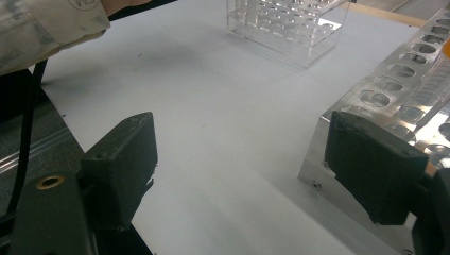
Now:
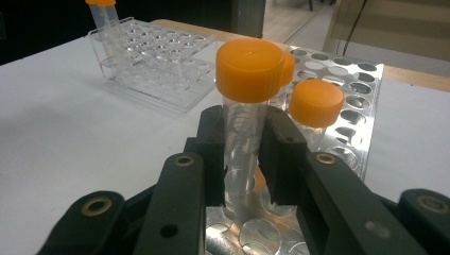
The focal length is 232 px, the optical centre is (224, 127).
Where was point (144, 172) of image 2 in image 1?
[274, 111]
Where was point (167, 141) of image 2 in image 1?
[291, 90]
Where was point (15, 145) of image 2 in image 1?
[164, 74]
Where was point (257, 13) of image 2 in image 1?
out of view
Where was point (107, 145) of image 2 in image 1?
[238, 85]
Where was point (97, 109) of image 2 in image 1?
[223, 55]
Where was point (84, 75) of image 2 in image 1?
[207, 26]
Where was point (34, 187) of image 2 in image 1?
[185, 107]
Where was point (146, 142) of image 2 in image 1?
[272, 88]
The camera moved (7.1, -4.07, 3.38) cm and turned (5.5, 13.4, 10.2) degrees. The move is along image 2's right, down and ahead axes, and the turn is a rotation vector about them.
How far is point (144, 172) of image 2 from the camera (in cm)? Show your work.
Same point in image 1: (274, 111)
Lens distortion: small
Corrected for the turn = (274, 111) rotated by (-5.5, -13.4, -10.2) degrees = (218, 130)
Disparity in x = 218 - 144 = 74 px
Pixels from centre = 218 - 224 = -6 px
Depth = (focal length * move right - pixels from centre * move ahead) / disparity = (232 * 7.1 - (-6) * 3.38) / 74 = (1647.2 - (-20.28)) / 74 = 1667.48 / 74 = 22.5 cm
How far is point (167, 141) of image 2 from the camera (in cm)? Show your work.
Same point in image 1: (291, 90)
Lens distortion: small
Corrected for the turn = (291, 90) rotated by (-5.5, -13.4, -10.2) degrees = (230, 107)
Disparity in x = 230 - 167 = 63 px
Pixels from centre = 230 - 224 = 6 px
Depth = (focal length * move right - pixels from centre * move ahead) / disparity = (232 * 7.1 - 6 * 3.38) / 63 = (1647.2 - 20.28) / 63 = 1626.92 / 63 = 25.8 cm
